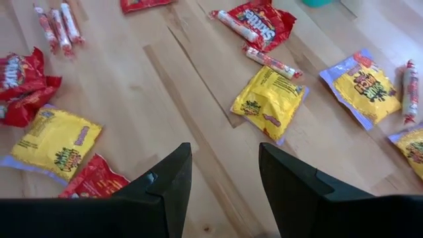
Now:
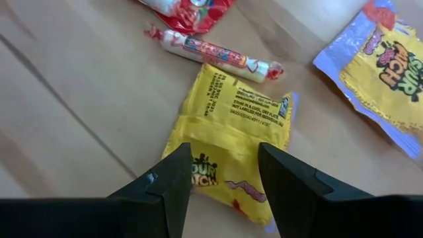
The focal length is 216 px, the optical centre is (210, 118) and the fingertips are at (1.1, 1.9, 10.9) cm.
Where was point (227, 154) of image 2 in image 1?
[267, 100]
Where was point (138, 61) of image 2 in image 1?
[233, 58]
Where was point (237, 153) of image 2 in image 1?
[272, 100]
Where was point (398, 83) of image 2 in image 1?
[364, 91]
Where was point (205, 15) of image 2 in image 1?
[268, 44]
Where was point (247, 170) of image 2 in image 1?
[275, 110]
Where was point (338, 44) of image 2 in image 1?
[334, 68]
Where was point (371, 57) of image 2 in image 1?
[351, 77]
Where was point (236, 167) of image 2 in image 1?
[270, 107]
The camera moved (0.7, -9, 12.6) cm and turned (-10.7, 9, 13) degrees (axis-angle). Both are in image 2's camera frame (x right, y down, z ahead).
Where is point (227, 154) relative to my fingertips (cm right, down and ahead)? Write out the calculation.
In image 1: (267, 100)
Lens distortion: small
Without the rotation = (267, 100) rotated by (10.7, -9, -13) degrees = (223, 51)
Parallax in y = 51 - 154 = -103 px
Pixels from centre = 51 - 118 = -67 px
Depth = (focal length * move down - pixels from centre * move ahead) / parallax = (216 * (-9) - (-67) * 12.6) / (-103) = (-1944 - (-844.2)) / (-103) = -1099.8 / (-103) = 10.7 cm
Right of the camera = (x - centre x) * depth / focal length = (227 - 210) * 10.7 / 216 = 0.8 cm
Down from the camera = (y - centre y) * depth / focal length = (154 - 118) * 10.7 / 216 = 1.8 cm
Offset = (right, down, depth) - fingertips = (0.8, 1.8, 10.7) - (1.1, 1.9, 10.9) = (-0.3, -0.1, -0.2) cm
Is that point where the fingertips would close? yes
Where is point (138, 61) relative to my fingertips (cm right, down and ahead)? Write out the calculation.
In image 1: (233, 58)
Lens distortion: small
Without the rotation = (233, 58) rotated by (10.7, -9, -13) degrees = (180, 12)
Parallax in y = 12 - 61 = -49 px
Pixels from centre = 12 - 118 = -106 px
Depth = (focal length * move down - pixels from centre * move ahead) / parallax = (216 * (-9) - (-106) * 12.6) / (-49) = (-1944 - (-1335.6)) / (-49) = -608.4 / (-49) = 12.4 cm
Right of the camera = (x - centre x) * depth / focal length = (138 - 210) * 12.4 / 216 = -4.1 cm
Down from the camera = (y - centre y) * depth / focal length = (61 - 118) * 12.4 / 216 = -3.3 cm
Offset = (right, down, depth) - fingertips = (-4.1, -3.3, 12.4) - (1.1, 1.9, 10.9) = (-5.2, -5.2, 1.5) cm
Is that point where the fingertips would close? no
